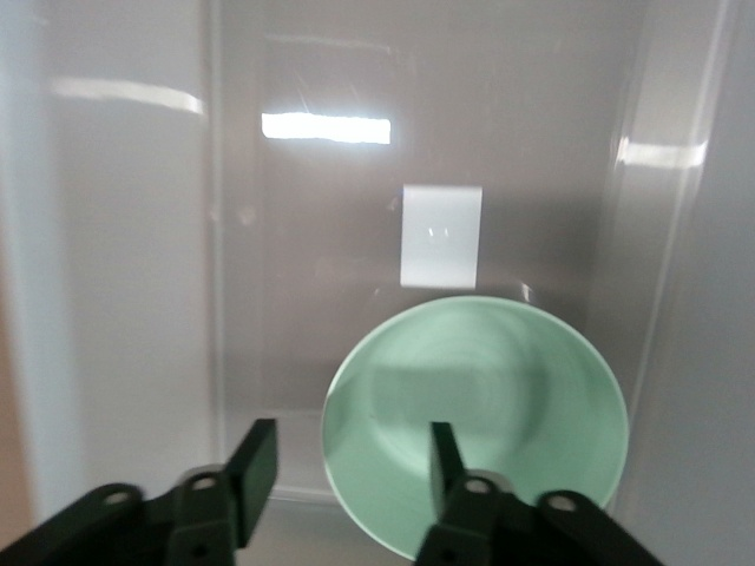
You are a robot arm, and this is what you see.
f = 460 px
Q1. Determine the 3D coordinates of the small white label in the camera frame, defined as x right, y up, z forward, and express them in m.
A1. (0.028, 0.033, 0.209)

